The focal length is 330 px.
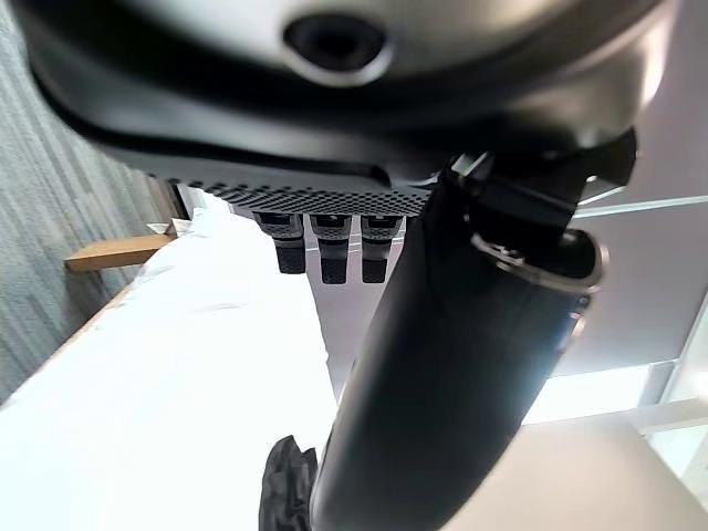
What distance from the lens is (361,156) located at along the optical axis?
6.1 centimetres

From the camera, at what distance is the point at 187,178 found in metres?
0.067

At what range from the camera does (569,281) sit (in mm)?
60

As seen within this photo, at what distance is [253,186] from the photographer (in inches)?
2.86

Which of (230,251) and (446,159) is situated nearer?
(446,159)

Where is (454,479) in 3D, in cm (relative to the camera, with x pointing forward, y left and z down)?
(7.4, -1.9, 4.4)

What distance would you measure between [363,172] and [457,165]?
0.72 inches

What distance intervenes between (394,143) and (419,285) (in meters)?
0.028

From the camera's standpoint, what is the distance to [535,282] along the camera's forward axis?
6.1cm

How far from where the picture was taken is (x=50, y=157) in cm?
87.5

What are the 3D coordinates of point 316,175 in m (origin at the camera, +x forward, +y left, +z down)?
(0.067, 0.011, -0.021)

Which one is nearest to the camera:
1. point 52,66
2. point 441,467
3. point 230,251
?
point 52,66

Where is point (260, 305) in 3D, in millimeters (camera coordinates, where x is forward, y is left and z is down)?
(574, 187, 47)

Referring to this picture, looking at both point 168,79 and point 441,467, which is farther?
point 441,467

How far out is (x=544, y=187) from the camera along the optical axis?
0.199 feet

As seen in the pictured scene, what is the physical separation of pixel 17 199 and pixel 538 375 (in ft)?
3.711

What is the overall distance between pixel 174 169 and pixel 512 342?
0.234ft

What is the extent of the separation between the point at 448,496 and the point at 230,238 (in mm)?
768

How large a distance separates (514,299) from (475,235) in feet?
0.046

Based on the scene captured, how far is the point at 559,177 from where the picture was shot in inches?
2.40

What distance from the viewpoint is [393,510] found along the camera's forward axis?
0.079m

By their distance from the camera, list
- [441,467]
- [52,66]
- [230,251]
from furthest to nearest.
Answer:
[230,251], [441,467], [52,66]
